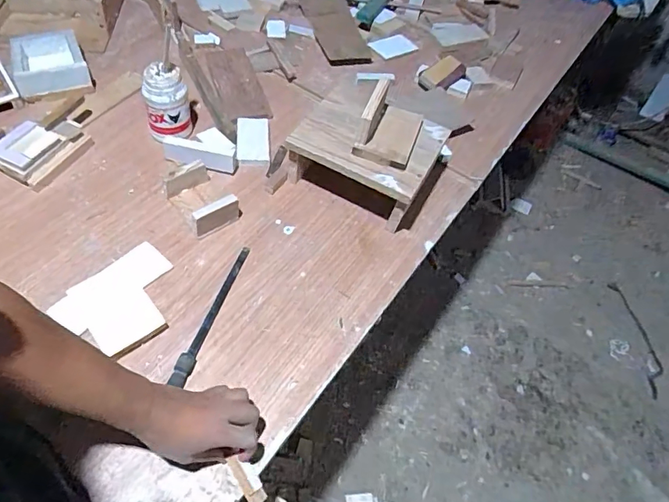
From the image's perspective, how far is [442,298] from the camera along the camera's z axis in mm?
1644

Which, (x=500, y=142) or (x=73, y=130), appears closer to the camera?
(x=73, y=130)

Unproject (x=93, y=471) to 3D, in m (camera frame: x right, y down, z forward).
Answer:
(-0.284, 0.258, 0.539)

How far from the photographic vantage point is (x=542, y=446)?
4.585 feet

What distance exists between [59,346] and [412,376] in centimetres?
118.2

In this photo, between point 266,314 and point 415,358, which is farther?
point 415,358

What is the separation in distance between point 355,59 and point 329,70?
0.071 metres

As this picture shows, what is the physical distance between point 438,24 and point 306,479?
122.3 centimetres

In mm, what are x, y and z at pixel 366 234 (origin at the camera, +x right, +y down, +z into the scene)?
(51, -28, 796)

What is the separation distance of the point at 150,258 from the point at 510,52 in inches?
39.64

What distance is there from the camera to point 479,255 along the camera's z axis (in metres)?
1.779

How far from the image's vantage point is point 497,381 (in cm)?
148.3

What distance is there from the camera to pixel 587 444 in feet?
4.656

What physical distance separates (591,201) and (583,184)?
0.096 metres

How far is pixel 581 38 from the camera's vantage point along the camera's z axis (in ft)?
4.248

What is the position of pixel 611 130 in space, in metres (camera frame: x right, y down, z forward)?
(1.248, -0.553, 2.228)

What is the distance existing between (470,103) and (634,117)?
161.7cm

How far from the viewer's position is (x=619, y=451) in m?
1.420

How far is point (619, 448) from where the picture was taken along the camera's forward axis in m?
1.423

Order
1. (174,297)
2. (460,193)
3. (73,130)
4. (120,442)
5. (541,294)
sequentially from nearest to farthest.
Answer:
(120,442), (174,297), (73,130), (460,193), (541,294)

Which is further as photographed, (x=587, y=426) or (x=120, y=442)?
(x=587, y=426)

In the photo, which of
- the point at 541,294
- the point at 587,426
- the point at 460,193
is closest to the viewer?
the point at 460,193

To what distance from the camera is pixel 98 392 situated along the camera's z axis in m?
0.437
